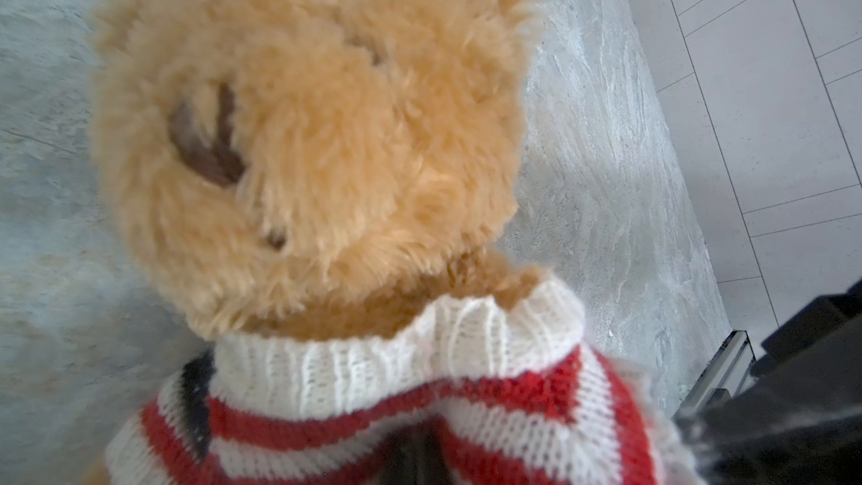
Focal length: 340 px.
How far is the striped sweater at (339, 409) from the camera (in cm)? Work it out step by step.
True size ~ 13.0 cm
Edges: (142, 409), (650, 409)
Size in pixels = 650 - 142 = 508 px
Distance = focal length * true size / size in pixels = 340 * 13.0 / 508 = 8.7 cm
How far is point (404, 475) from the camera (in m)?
0.07
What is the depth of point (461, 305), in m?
0.07
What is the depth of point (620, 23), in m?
0.54
